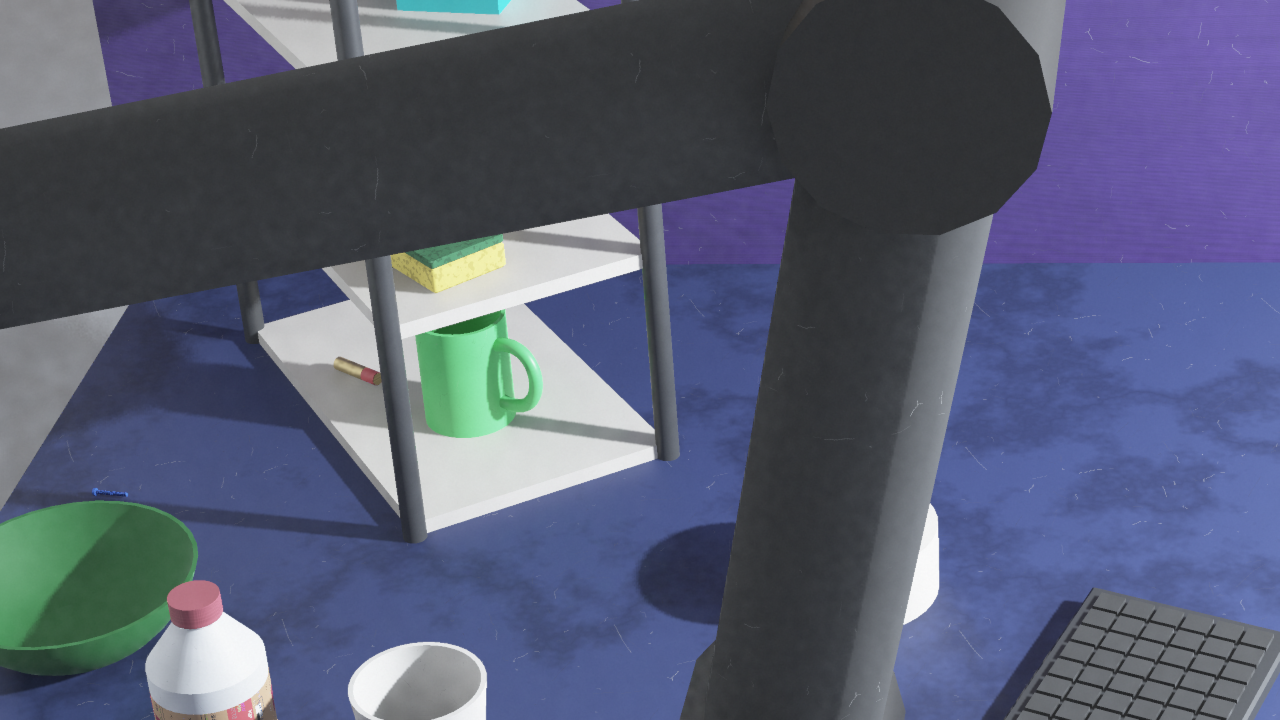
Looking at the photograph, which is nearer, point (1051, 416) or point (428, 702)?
point (428, 702)

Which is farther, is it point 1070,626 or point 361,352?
point 361,352

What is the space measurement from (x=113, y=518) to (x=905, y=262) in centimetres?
87.0

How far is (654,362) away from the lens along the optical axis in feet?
5.894

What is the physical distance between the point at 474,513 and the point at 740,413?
223 millimetres

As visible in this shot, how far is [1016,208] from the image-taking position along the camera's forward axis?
2.039m

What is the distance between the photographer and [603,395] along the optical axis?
1901mm

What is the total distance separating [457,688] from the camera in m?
1.498

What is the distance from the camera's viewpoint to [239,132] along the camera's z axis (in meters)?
1.008

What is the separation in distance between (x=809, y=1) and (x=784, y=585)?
0.881 ft

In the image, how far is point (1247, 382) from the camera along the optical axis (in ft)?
6.146

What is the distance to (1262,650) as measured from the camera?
1565mm

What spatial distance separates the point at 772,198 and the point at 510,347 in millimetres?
331

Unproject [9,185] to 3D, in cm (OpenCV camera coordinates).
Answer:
(-25.0, -6.9, 102.0)

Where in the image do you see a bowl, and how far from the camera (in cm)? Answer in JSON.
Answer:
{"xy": [87, 583], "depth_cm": 173.4}

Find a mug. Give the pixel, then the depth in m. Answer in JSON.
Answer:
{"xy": [473, 376], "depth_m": 1.837}

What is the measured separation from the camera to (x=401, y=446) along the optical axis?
5.664 feet

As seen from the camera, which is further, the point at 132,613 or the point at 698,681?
the point at 132,613

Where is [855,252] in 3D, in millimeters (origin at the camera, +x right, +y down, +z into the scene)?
(85, -42, 1017)
